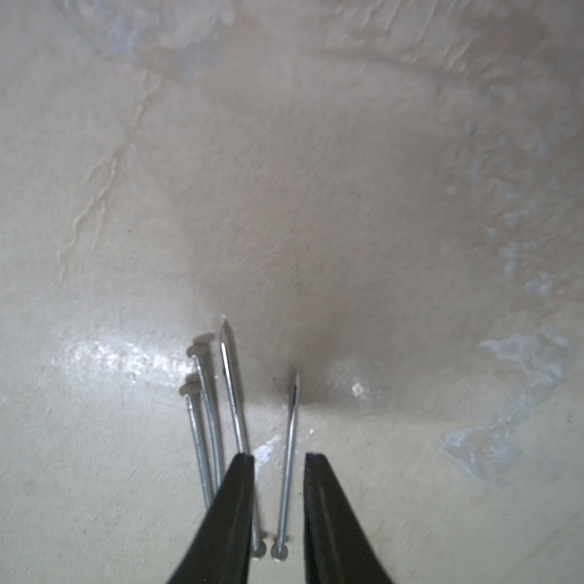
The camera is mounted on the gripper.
Query: Based on the hand-eye camera, up or down to aim at the nail at (228,347)?
Result: Nudge it up.
Query: remaining TCP advance to the nail at (228,347)? Use centimetres.
Result: About 2.9 centimetres, forward only.
Query: How far to the side of the end effector does the nail at (228,347) lie? Use centimetres.
Result: Roughly 1.8 centimetres left.
